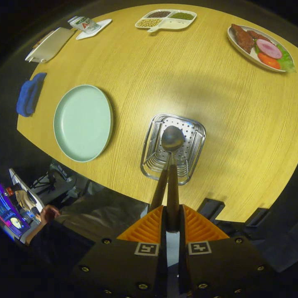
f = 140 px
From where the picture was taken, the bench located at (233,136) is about 229 millimeters away.
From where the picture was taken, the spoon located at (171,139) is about 238 millimeters away.
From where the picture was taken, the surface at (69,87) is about 306 millimeters away.
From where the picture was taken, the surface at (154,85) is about 249 millimeters away.
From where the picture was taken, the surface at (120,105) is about 277 millimeters away.
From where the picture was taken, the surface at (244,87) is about 199 millimeters away.
